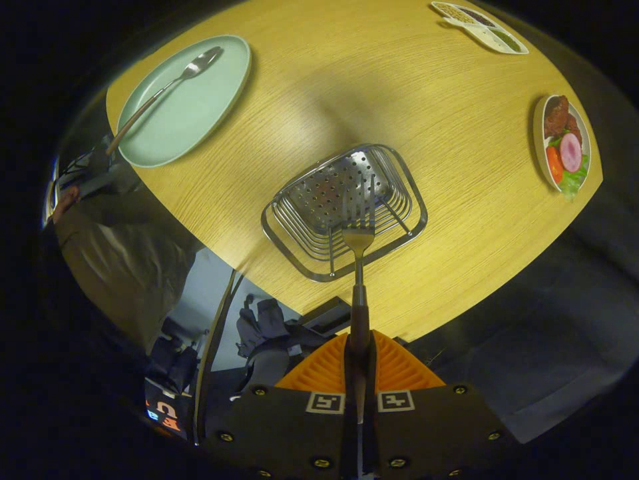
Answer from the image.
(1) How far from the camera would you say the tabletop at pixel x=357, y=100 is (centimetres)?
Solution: 17.9 centimetres
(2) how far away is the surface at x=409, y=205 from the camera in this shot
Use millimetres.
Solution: 229 millimetres
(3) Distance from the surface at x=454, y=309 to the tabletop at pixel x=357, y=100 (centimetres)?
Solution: 40.6 centimetres
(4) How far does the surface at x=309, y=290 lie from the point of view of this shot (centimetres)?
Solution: 31.1 centimetres
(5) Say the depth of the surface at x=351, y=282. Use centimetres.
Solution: 29.7 centimetres
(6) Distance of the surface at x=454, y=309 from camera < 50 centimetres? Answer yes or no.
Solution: yes
